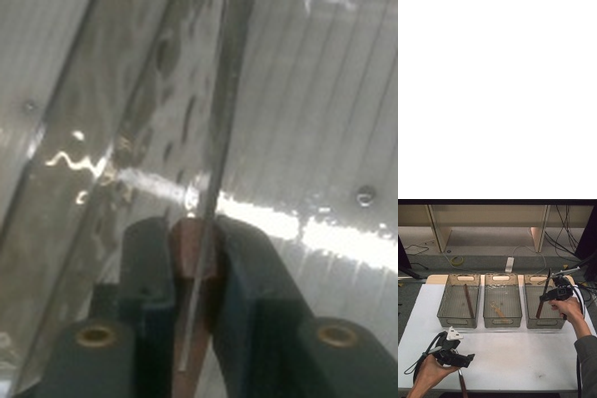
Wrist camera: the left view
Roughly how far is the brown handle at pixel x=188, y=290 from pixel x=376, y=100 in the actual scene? Around 16.3 centimeters.
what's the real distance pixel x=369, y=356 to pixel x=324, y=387 About 0.9 centimeters apart.
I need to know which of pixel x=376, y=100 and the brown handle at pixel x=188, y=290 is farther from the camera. I think pixel x=376, y=100.
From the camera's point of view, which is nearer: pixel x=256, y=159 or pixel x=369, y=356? Pixel x=369, y=356 is nearer the lens.
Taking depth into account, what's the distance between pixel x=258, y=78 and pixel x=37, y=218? About 12.4 centimeters, straight-line.
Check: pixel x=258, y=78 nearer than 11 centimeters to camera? no
